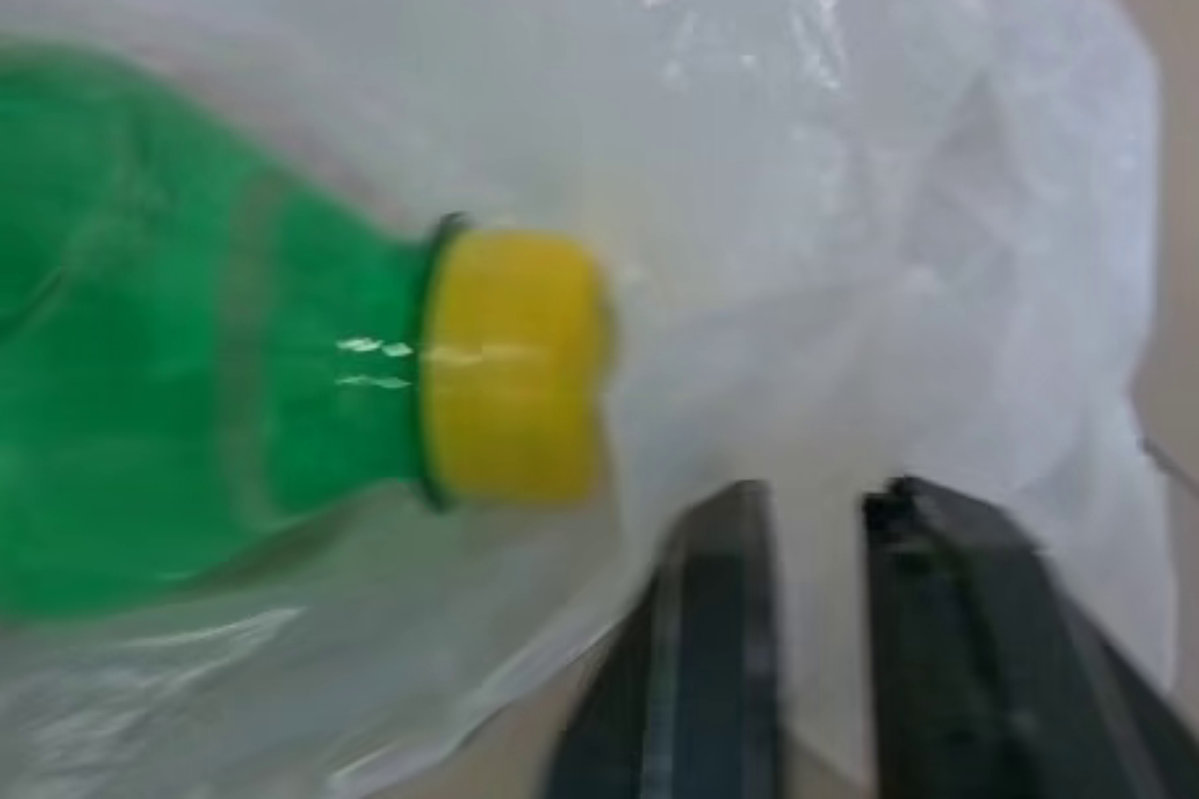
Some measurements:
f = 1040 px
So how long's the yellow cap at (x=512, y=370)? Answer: 1.1 inches
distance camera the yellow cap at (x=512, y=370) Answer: 3.9 inches
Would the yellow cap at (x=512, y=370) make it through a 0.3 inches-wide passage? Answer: no
